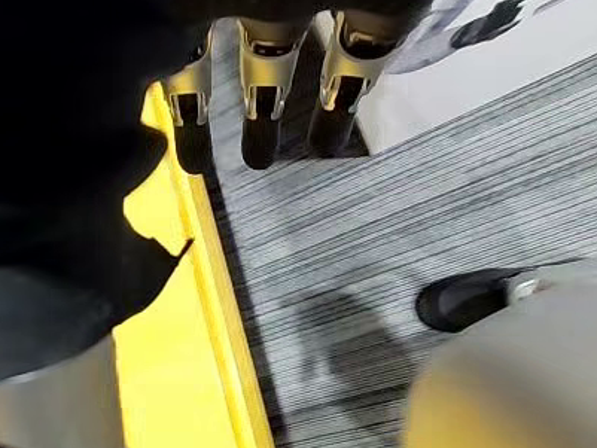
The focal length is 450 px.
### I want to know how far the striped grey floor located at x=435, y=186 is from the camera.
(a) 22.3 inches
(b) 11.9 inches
(a) 22.3 inches

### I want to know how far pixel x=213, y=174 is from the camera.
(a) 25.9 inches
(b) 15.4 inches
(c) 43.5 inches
(a) 25.9 inches

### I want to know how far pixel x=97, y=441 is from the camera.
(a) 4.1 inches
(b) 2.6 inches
(b) 2.6 inches

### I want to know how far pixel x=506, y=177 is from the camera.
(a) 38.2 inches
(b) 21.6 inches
(b) 21.6 inches

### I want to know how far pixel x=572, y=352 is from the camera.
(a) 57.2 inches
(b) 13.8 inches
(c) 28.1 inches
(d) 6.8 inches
(d) 6.8 inches

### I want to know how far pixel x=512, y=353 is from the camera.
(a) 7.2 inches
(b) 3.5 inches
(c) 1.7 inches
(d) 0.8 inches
(a) 7.2 inches

